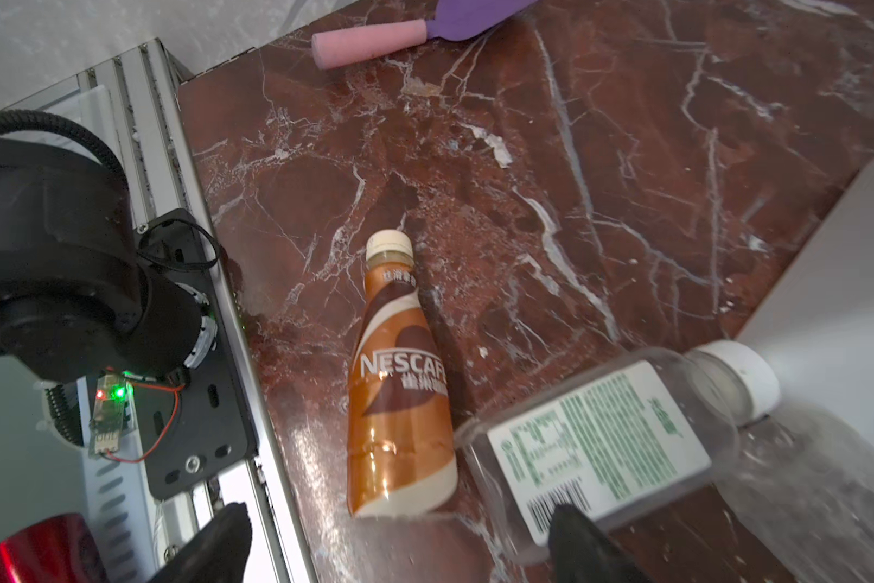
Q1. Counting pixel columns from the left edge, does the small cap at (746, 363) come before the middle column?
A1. no

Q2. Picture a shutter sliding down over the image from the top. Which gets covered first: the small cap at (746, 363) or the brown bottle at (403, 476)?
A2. the small cap

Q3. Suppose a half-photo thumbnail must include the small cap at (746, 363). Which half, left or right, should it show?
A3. right

